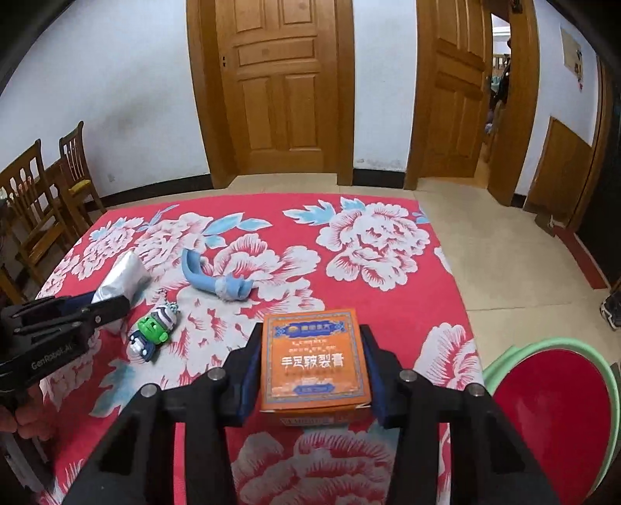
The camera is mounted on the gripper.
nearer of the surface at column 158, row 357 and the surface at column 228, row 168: The surface at column 158, row 357.
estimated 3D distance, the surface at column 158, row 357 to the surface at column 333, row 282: 14.5cm.
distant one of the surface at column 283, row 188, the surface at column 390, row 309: The surface at column 283, row 188.
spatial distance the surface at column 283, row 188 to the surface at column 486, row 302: 132.4cm.
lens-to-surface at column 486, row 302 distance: 79.0cm.
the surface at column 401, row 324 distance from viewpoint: 15.2cm.
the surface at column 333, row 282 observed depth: 18.3cm.
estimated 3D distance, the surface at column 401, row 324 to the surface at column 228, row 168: 173.3cm.
